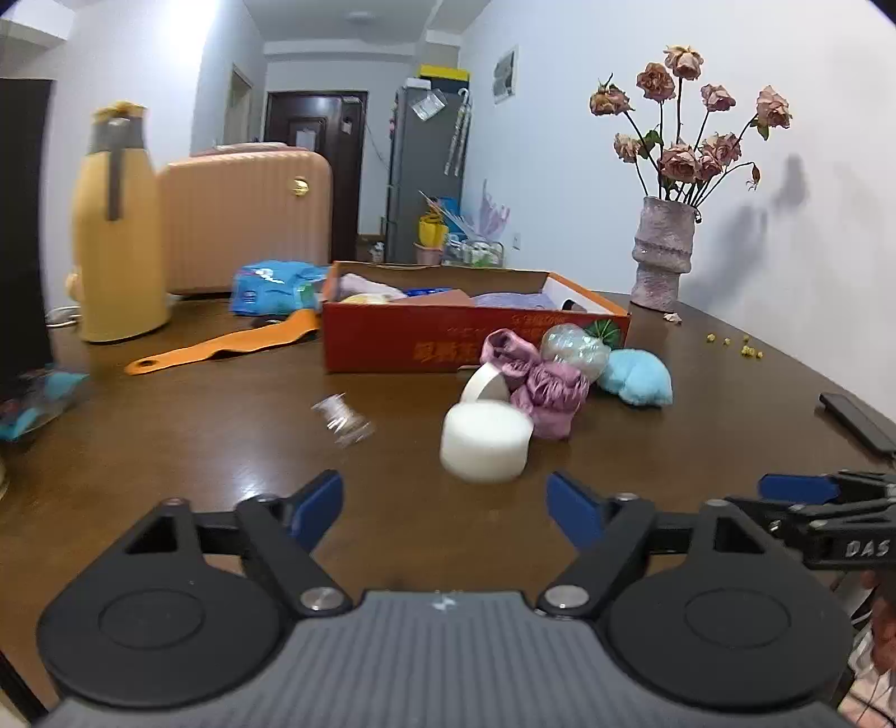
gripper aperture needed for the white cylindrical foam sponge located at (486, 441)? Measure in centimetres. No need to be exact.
Roughly 6 centimetres
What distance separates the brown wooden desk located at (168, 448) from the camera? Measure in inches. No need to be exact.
Roughly 10 inches
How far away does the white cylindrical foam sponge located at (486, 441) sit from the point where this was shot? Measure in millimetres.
Roughly 255 millimetres
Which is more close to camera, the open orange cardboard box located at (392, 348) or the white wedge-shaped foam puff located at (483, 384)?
The white wedge-shaped foam puff
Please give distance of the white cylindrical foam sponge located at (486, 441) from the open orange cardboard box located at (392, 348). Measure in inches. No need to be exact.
Roughly 7 inches
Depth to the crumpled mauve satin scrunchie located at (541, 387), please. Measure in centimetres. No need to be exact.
Roughly 33 centimetres
